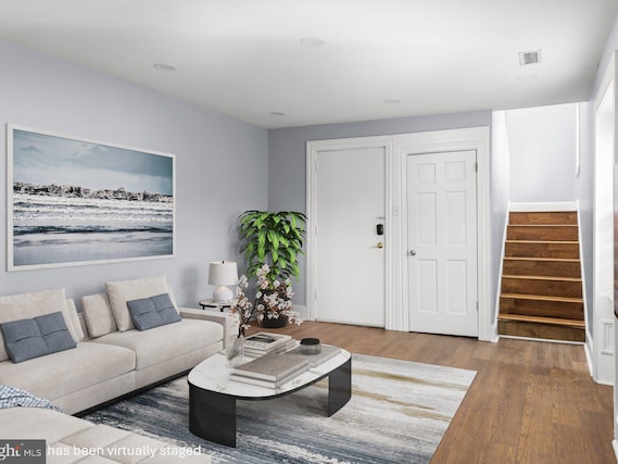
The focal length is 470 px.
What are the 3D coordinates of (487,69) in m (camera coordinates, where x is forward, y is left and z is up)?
(3.73, -1.41, 1.29)

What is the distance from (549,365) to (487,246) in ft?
4.57

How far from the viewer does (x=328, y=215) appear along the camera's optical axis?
5879 mm

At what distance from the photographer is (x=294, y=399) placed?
325cm

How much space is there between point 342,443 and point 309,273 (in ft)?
11.2

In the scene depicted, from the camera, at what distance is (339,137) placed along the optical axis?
577 cm

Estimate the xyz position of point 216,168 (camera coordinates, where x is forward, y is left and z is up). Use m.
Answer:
(5.28, 1.02, 0.70)

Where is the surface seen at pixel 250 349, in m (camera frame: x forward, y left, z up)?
(3.12, 0.38, -0.77)

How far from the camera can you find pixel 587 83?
4.05 m

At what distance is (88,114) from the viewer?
3.83 metres

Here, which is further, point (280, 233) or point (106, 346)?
point (280, 233)

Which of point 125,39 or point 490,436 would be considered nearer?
point 490,436

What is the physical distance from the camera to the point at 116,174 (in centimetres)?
404

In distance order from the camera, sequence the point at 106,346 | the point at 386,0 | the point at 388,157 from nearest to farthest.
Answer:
the point at 386,0, the point at 106,346, the point at 388,157

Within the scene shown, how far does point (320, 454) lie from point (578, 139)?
5.38 m

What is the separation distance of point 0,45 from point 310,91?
7.89ft

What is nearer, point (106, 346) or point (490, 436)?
point (490, 436)

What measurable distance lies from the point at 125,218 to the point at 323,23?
2.38 meters

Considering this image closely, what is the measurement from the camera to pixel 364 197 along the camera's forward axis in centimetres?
566

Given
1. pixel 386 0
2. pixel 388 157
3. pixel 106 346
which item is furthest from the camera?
pixel 388 157

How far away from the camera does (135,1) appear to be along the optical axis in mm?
2698

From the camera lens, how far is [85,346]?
10.6 ft

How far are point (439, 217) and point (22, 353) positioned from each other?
13.3 feet
